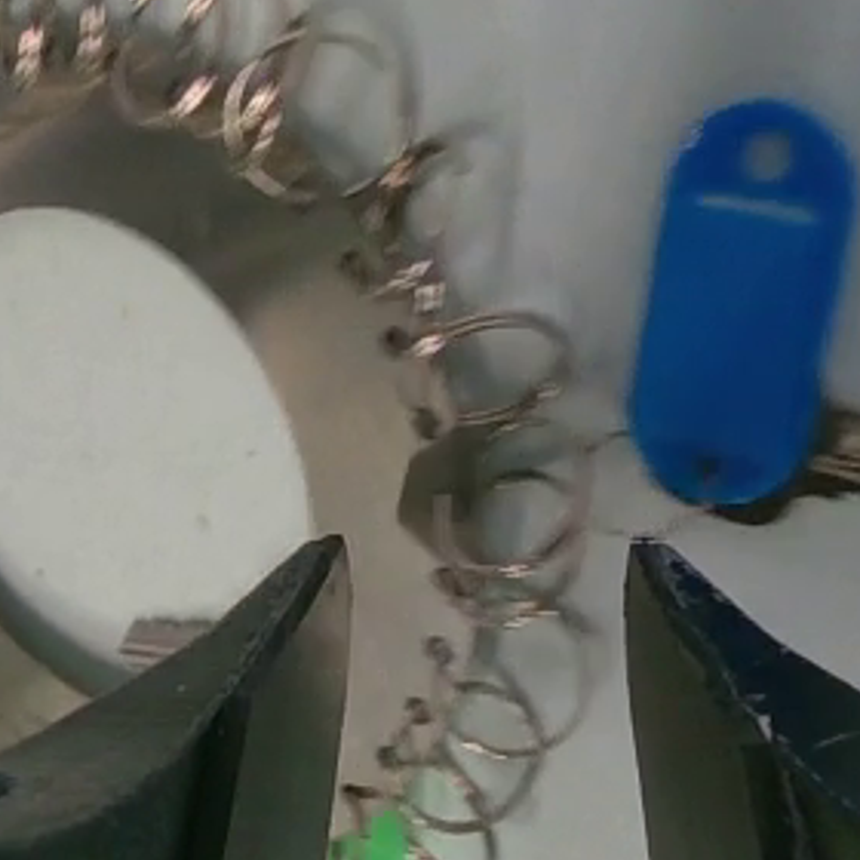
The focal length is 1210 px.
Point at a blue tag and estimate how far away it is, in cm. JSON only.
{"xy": [760, 216], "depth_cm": 14.0}
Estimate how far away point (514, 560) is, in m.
0.18
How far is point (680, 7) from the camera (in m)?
0.14
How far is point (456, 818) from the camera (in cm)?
19.9
